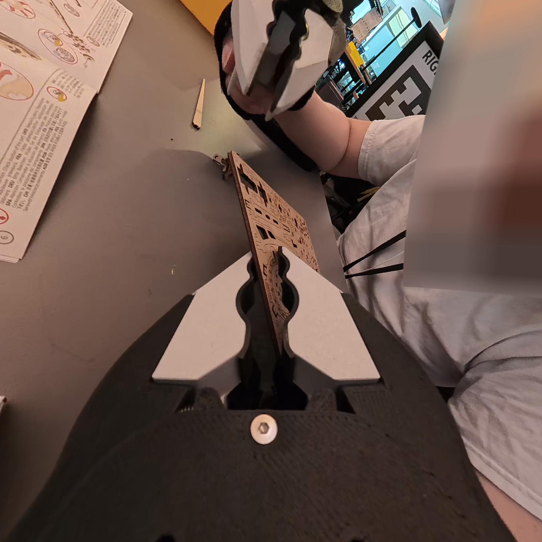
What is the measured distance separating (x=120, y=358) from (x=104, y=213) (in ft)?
0.378

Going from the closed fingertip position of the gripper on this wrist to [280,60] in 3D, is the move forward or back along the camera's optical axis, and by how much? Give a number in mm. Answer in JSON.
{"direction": "forward", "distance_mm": 24}

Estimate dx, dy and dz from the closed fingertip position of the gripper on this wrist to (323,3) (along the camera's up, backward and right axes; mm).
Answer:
(178, -11, 38)

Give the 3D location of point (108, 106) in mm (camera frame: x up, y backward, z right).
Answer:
(128, -178, -127)

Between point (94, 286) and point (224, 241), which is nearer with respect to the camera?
point (94, 286)

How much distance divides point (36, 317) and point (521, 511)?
0.371 meters

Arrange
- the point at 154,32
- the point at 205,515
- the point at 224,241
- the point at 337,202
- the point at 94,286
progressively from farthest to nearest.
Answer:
the point at 337,202
the point at 154,32
the point at 224,241
the point at 94,286
the point at 205,515

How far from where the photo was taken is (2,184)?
0.110 m

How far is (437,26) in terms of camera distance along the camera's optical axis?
4358mm

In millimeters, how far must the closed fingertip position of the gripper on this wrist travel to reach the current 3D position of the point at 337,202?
1966

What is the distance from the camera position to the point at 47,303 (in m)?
0.110

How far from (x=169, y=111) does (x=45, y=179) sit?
15.2 cm

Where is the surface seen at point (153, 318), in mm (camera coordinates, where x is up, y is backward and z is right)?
(-30, -141, -73)

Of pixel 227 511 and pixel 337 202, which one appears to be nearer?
pixel 227 511

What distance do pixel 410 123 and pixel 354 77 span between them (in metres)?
4.814

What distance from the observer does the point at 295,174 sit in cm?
39.1

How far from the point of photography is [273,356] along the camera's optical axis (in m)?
0.196

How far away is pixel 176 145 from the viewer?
0.214 m

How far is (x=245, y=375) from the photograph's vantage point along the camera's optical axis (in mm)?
76

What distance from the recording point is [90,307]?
0.398 feet

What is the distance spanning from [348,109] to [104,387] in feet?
3.043

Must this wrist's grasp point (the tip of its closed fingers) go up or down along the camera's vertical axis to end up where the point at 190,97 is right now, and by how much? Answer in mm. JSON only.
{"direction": "up", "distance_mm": 184}

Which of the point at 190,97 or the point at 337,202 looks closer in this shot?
the point at 190,97

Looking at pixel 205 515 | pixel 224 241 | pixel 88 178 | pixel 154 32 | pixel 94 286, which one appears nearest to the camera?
pixel 205 515

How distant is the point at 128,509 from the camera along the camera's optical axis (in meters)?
0.040

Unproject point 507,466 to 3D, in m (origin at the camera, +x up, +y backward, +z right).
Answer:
(-0.172, -0.200, 0.208)

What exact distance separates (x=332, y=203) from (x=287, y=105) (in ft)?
6.499
